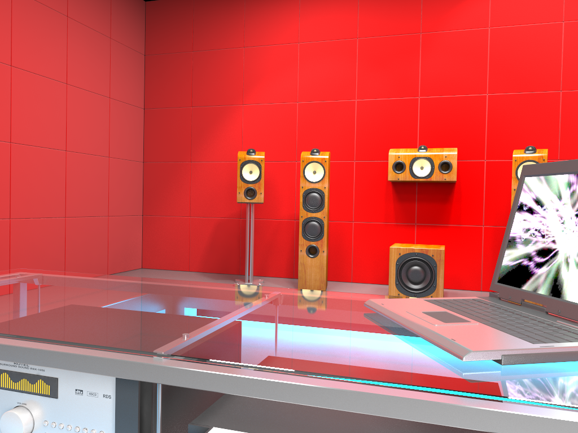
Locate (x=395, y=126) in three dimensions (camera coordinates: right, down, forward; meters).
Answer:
(0.85, -0.72, 4.00)

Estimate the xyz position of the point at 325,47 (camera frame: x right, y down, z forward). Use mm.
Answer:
(302, -1404, 4157)

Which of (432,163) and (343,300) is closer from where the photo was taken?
(343,300)

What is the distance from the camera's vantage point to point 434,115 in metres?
3.90

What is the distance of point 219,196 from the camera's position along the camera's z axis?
4470 millimetres

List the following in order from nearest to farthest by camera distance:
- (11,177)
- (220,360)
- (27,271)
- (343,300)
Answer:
(220,360)
(343,300)
(27,271)
(11,177)

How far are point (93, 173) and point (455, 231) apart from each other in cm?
291

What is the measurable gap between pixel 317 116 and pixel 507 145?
4.91ft

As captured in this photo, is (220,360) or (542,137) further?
(542,137)

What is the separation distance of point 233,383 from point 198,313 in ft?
0.94

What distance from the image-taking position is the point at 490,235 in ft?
12.4

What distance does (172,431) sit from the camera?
783 mm

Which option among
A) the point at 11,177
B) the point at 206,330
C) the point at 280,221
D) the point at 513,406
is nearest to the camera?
the point at 513,406

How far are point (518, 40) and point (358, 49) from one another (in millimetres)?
1192

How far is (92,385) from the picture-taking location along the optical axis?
731mm

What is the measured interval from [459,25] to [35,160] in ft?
10.7

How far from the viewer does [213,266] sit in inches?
177

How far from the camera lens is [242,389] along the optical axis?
0.61 m

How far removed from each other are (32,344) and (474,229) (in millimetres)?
3585

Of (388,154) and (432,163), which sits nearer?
(432,163)

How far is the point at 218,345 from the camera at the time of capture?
0.69 meters

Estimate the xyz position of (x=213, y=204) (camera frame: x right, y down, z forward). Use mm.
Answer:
(-676, -104, 4491)

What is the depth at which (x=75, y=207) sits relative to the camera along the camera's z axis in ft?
12.7
